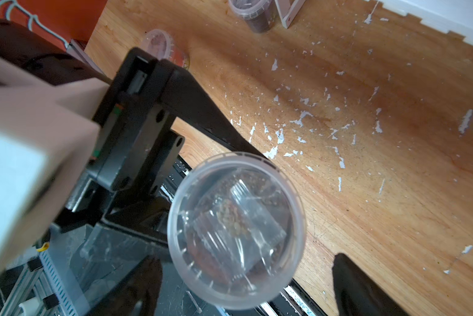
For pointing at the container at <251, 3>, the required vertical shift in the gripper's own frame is up.
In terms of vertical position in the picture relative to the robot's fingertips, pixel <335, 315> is further down.
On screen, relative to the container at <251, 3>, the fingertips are lower.
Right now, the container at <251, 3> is 323 millimetres from the gripper tips.
